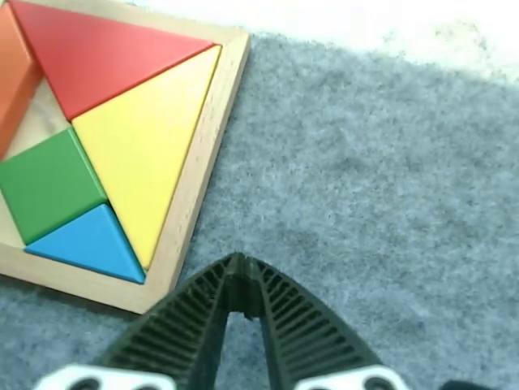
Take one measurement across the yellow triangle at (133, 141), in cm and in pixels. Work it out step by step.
Physical size ≈ 4.6 cm
Edge pixels: (72, 121), (184, 158)
Apparent size = sqrt((184 - 72)^2 + (158 - 121)^2) = 118 px
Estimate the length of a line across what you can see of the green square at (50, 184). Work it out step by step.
Physical size ≈ 3.3 cm
Edge pixels: (8, 206), (90, 164)
Apparent size = sqrt((90 - 8)^2 + (206 - 164)^2) = 92 px
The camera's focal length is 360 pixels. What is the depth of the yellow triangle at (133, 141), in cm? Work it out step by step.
Distance from the camera = focal length * physical size / apparent size = 360 * 4.6 / 118 = 14.0 cm
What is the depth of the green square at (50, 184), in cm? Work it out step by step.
Distance from the camera = focal length * physical size / apparent size = 360 * 3.3 / 92 = 12.9 cm
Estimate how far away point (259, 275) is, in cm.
11.3
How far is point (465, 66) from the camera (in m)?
0.155
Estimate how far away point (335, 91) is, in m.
0.153
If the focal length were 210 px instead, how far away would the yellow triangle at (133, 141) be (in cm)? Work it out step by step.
Distance from the camera = focal length * physical size / apparent size = 210 * 4.6 / 118 = 8.2 cm
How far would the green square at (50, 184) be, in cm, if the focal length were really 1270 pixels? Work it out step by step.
Distance from the camera = focal length * physical size / apparent size = 1270 * 3.3 / 92 = 45.6 cm
